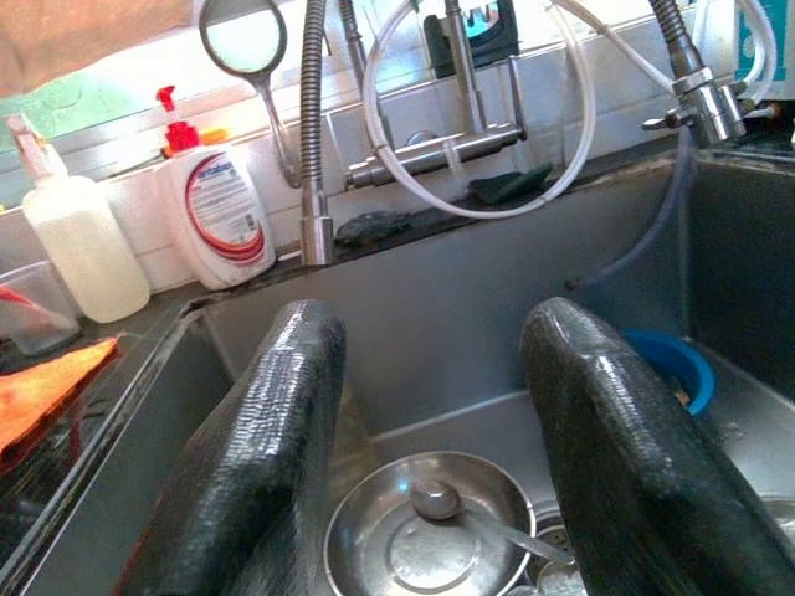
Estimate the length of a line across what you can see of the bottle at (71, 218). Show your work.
Real size ≈ 20.1 cm
Opposite edges: (19, 114), (121, 318)
Apparent size = sqrt((121 - 19)^2 + (318 - 114)^2) = 228 px
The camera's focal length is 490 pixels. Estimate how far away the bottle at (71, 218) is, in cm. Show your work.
Depth = focal length * real size / apparent size = 490 * 20.1 / 228 = 43.2 cm
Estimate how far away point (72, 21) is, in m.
0.445
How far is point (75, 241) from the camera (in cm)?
46.3
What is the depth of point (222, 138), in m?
0.518
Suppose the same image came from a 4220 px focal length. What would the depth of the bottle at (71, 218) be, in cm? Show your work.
Depth = focal length * real size / apparent size = 4220 * 20.1 / 228 = 372.0 cm
